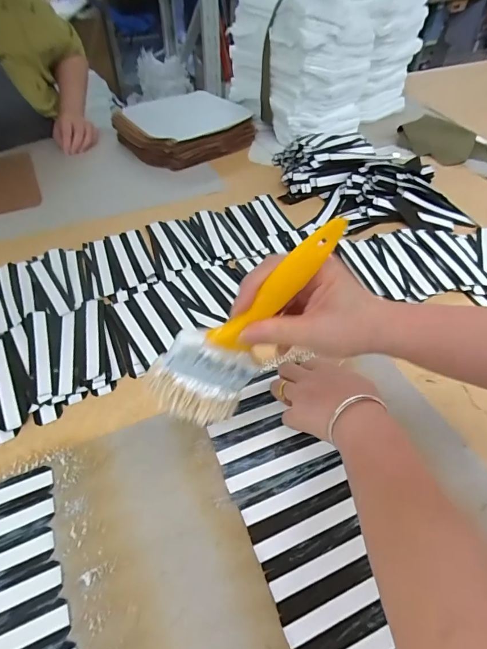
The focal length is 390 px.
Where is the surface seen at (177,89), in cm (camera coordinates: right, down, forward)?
(-34.7, -125.2, 208.5)

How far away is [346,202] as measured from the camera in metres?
0.707

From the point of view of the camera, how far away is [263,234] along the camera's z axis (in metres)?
0.667

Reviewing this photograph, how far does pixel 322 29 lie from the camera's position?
709 mm

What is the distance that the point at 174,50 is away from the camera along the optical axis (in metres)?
2.156

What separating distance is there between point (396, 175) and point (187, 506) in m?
0.651

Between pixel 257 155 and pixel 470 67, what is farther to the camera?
pixel 470 67

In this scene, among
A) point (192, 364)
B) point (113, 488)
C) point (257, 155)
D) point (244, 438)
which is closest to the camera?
point (192, 364)

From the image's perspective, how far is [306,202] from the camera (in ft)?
2.404

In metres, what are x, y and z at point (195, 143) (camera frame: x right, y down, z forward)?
(-0.099, -0.373, 0.810)

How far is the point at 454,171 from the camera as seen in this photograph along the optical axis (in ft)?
2.650

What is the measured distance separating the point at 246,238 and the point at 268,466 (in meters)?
0.388

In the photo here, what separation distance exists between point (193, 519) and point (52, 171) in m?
0.721

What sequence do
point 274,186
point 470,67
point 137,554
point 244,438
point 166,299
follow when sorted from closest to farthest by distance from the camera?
point 137,554 → point 244,438 → point 166,299 → point 274,186 → point 470,67

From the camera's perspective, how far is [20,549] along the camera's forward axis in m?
0.357

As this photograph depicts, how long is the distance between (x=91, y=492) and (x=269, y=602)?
19.3 cm

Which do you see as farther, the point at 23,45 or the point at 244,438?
the point at 23,45

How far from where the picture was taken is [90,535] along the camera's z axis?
1.201ft

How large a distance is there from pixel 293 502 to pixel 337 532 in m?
0.048

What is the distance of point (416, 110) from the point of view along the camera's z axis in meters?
1.044

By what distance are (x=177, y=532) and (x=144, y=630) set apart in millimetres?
74

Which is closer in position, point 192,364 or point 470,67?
point 192,364

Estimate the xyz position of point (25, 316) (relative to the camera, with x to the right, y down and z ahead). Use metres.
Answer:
(-0.296, -0.011, 0.536)
